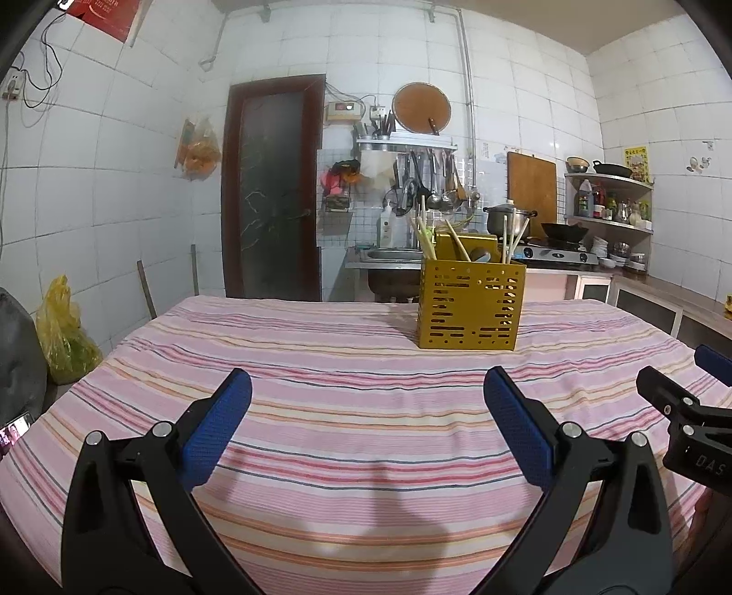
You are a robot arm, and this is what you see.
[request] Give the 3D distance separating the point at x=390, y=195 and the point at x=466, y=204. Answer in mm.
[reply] Roughly 473 millimetres in a straight line.
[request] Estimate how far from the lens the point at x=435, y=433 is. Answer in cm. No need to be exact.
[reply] About 22 centimetres from the camera.
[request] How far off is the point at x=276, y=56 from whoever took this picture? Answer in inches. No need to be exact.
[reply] The depth is 52 inches.
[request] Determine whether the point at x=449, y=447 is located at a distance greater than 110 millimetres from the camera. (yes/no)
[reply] Yes.
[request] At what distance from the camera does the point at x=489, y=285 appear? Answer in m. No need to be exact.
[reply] I'd say 0.37 metres.
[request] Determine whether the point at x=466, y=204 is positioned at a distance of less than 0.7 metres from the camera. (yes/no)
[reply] No.
